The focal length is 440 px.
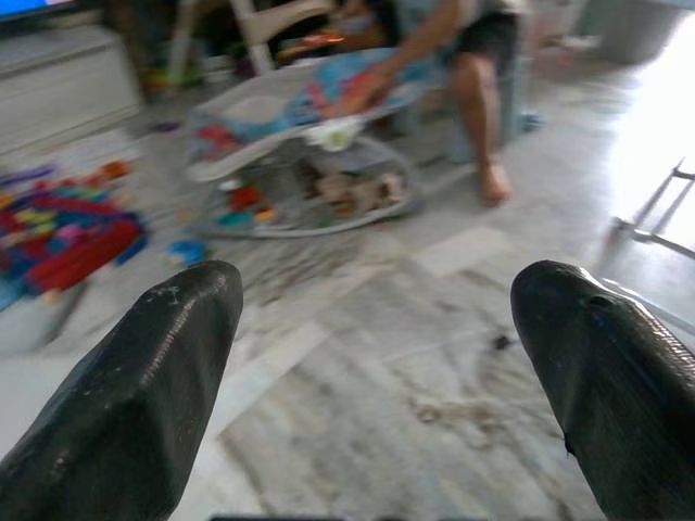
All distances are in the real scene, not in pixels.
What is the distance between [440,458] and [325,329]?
34.9cm

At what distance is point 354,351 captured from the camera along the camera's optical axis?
944mm

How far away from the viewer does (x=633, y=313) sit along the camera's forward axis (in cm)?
7.0

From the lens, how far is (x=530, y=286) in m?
0.092

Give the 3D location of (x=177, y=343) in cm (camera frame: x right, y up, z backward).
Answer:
(-2.7, -1.3, -6.8)

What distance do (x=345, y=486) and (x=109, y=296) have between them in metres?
0.708

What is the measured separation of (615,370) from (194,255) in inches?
43.10

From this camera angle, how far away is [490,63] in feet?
3.545

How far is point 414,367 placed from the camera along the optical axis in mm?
916

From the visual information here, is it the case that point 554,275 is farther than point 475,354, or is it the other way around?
point 475,354

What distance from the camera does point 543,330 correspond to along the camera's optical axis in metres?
0.089

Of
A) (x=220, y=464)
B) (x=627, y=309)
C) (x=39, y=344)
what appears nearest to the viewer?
(x=627, y=309)

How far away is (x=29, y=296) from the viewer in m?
1.064

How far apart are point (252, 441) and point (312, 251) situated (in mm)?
484

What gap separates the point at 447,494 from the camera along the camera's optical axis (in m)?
0.768

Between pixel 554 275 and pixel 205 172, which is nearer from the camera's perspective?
pixel 554 275

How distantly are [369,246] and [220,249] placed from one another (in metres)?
0.387

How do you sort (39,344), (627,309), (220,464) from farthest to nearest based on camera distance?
(39,344)
(220,464)
(627,309)

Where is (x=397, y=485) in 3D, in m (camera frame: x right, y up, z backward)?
(0.082, -0.397, -0.780)

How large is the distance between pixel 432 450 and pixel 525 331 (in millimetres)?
797

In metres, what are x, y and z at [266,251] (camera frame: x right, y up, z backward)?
(-0.219, 0.024, -1.146)

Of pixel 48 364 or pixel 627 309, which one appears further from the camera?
pixel 48 364

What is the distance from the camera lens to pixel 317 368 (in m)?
0.921
